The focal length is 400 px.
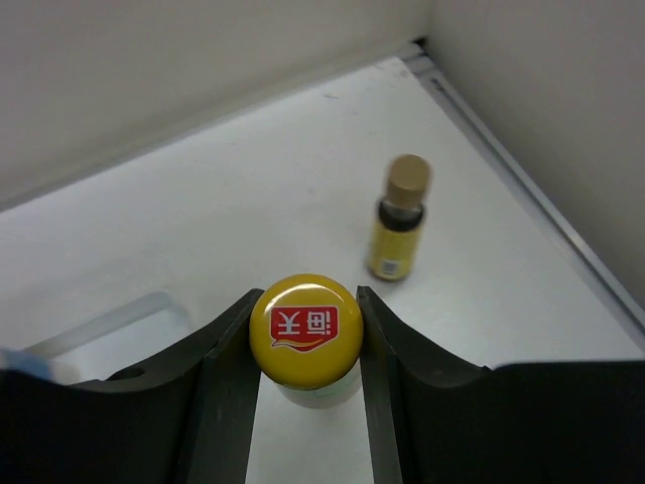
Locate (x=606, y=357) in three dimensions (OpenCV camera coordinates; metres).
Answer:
(0.244, 0.097, 0.339)

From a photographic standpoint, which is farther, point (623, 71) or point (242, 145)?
point (242, 145)

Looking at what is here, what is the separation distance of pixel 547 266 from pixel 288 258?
9.89 inches

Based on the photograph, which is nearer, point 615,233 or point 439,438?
point 439,438

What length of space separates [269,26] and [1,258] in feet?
1.26

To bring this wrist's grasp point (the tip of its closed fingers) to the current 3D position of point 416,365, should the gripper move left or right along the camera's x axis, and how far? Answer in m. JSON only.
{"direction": "right", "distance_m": 0.023}

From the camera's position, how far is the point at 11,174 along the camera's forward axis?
0.45m

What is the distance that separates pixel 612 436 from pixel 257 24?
48.4 centimetres

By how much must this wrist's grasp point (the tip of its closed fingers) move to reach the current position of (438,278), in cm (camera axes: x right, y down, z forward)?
(11.5, 1.3, 23.0)

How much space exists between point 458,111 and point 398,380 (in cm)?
48.8

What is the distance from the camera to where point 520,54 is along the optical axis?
0.41 meters

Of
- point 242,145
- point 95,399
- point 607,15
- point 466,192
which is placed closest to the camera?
point 95,399

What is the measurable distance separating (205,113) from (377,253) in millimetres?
306

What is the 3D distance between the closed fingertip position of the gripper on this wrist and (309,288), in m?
0.04

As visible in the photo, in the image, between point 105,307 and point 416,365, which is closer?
point 416,365

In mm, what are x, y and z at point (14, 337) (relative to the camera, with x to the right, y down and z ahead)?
(-299, 89, 378)

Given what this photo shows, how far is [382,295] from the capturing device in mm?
375

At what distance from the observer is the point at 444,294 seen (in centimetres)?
37.2

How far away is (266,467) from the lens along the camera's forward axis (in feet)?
1.04

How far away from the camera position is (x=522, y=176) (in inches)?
17.37

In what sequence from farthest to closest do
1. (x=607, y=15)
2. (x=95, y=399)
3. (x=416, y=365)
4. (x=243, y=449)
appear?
(x=607, y=15) > (x=243, y=449) > (x=416, y=365) > (x=95, y=399)

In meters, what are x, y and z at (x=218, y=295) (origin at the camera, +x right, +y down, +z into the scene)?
(-0.103, 0.049, 0.385)

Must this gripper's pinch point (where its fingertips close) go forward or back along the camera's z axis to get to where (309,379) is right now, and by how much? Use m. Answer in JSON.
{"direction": "back", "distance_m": 0.047}

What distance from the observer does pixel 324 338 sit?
0.10m

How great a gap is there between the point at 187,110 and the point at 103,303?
0.814ft

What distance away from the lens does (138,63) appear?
40.7 cm

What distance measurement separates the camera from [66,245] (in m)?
0.42
